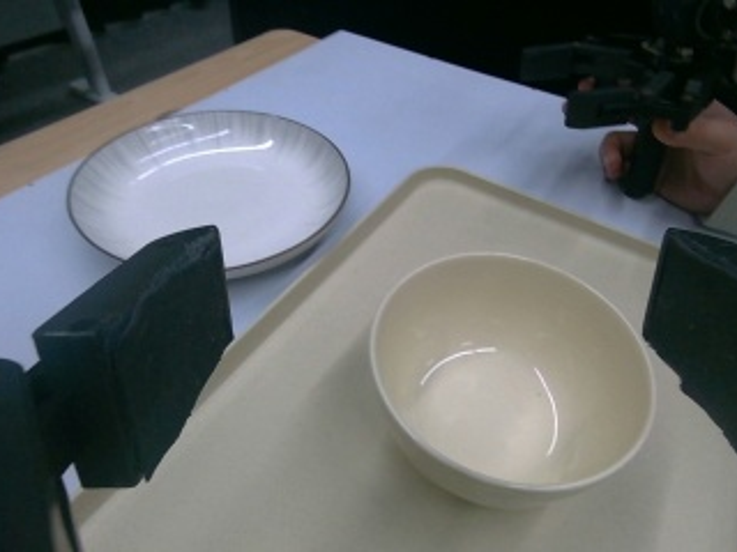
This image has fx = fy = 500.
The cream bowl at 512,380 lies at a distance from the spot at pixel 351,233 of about 14.1 centimeters.
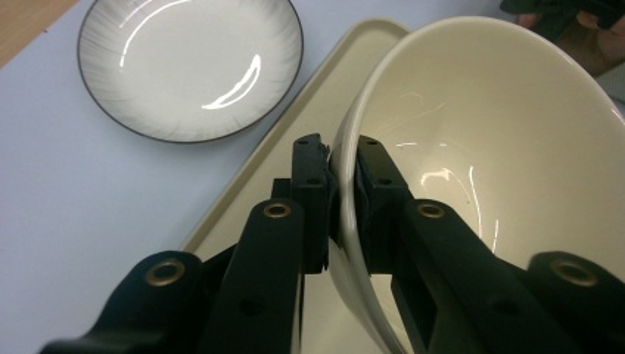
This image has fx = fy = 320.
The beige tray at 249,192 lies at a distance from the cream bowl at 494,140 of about 18.3 centimeters.
